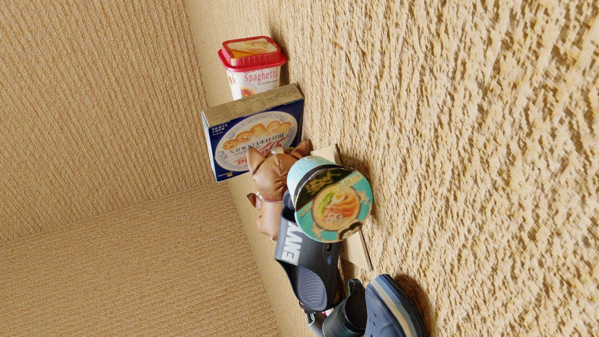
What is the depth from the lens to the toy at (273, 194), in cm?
84.6
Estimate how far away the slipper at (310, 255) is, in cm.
77.2
